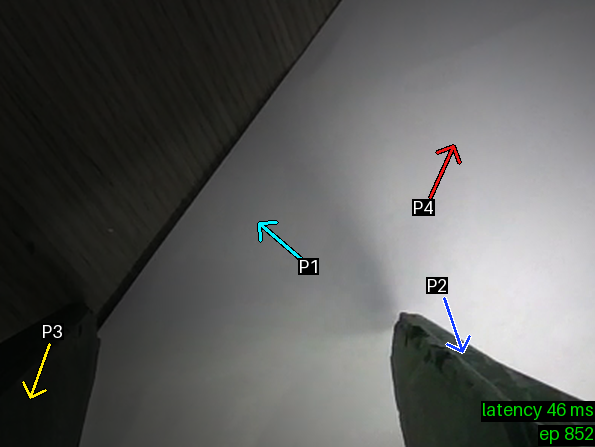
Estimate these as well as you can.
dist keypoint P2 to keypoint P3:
7.4 centimeters.
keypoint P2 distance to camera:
11.1 centimeters.
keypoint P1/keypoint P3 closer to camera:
Keypoint P3.
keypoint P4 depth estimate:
17.0 centimeters.
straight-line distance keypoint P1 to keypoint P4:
5.5 centimeters.
